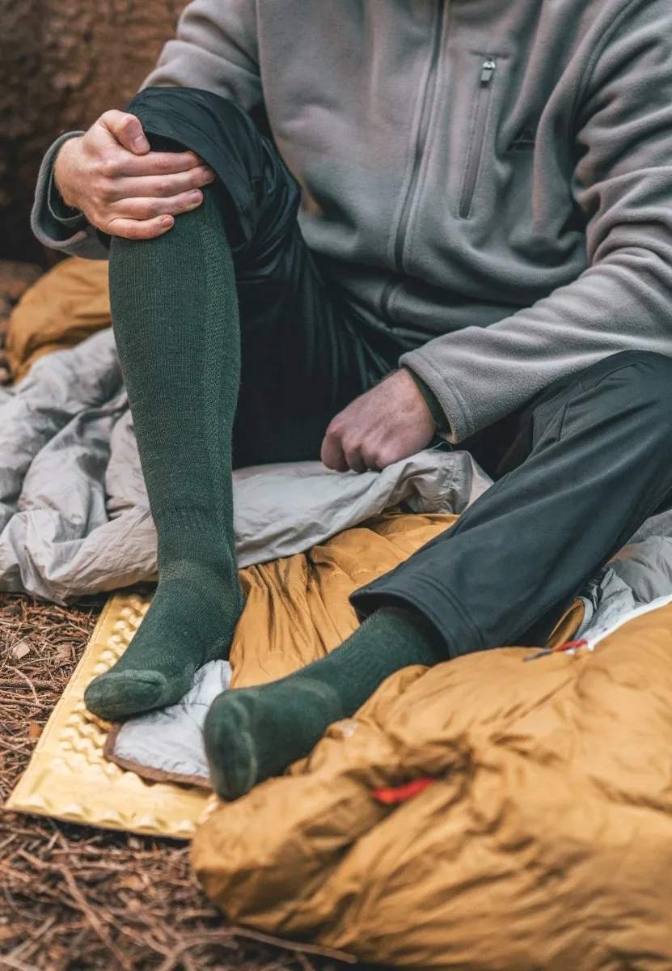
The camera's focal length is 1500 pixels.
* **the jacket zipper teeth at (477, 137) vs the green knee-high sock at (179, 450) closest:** green knee-high sock
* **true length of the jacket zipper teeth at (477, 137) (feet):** 0.5
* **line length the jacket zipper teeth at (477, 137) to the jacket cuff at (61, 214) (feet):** 1.2
